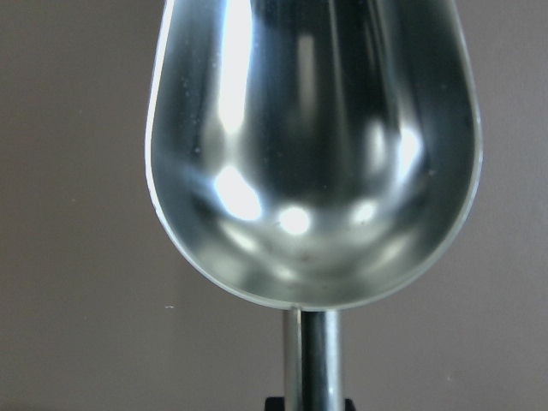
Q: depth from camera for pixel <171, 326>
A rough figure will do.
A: It's 26 cm away.
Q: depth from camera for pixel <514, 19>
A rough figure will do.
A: It's 24 cm away.
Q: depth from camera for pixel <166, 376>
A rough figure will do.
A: It's 26 cm away.
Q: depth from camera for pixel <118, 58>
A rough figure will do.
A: It's 25 cm away.
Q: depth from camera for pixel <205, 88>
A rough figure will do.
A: It's 13 cm away.
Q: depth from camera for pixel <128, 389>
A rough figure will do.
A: It's 27 cm away.
